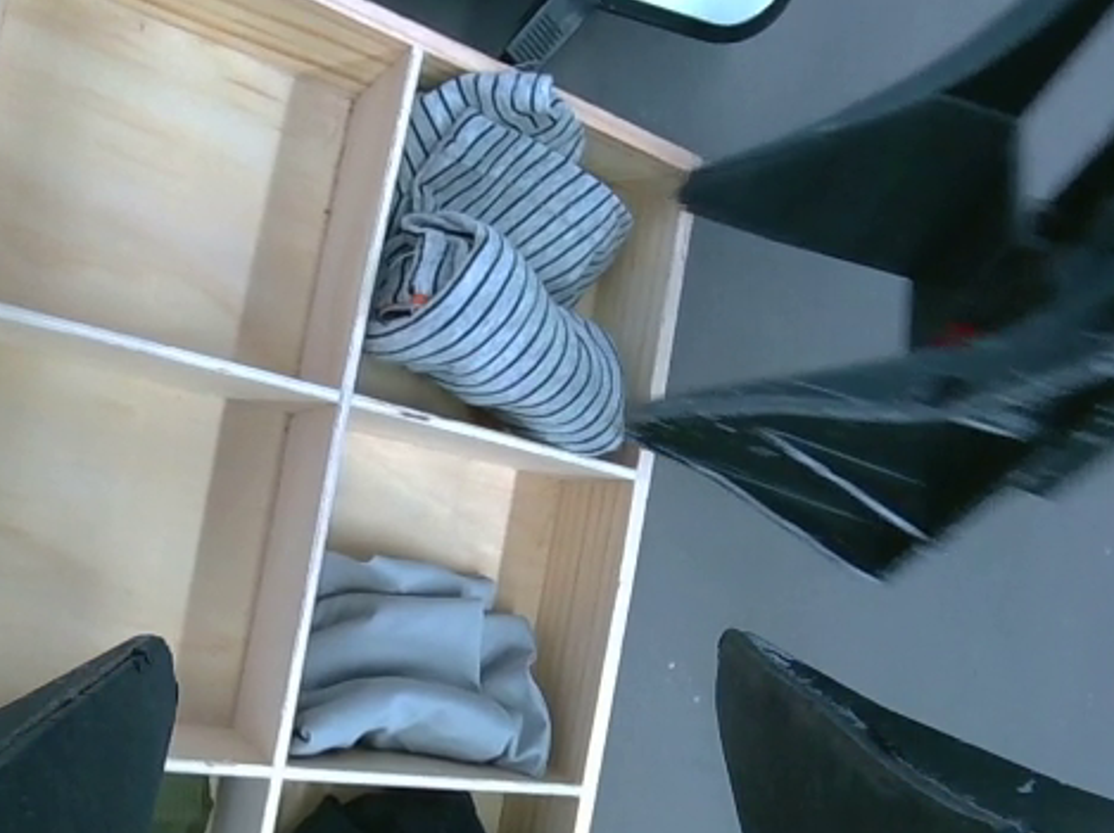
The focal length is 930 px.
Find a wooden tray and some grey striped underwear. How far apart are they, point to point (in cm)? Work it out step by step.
Wooden tray: pixel (24, 233), depth ≈ 27.1 cm
Grey striped underwear: pixel (461, 312), depth ≈ 25.3 cm
Gap in the image plane ≈ 13.1 cm
Depth gap = 27.1 - 25.3 = 1.8 cm
Total distance = sqrt(gap in the image plane^2 + depth gap^2) = sqrt(13.1^2 + 1.8^2) = 13.2 cm
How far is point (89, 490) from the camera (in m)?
0.28
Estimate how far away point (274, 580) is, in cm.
29.3
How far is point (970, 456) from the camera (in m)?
0.21
